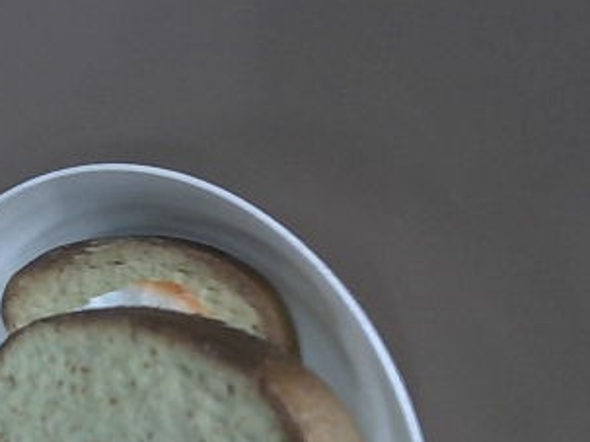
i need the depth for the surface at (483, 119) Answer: 9.8 inches
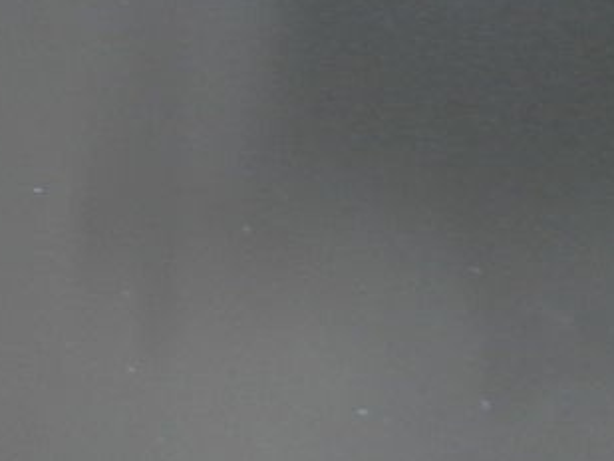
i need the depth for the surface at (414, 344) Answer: 10.4 inches
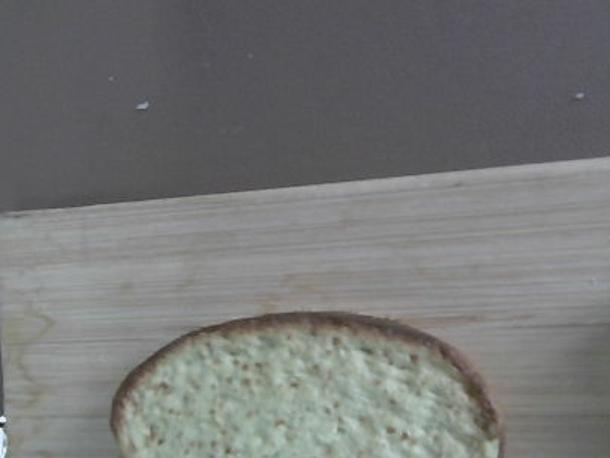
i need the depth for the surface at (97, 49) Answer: 9.3 inches
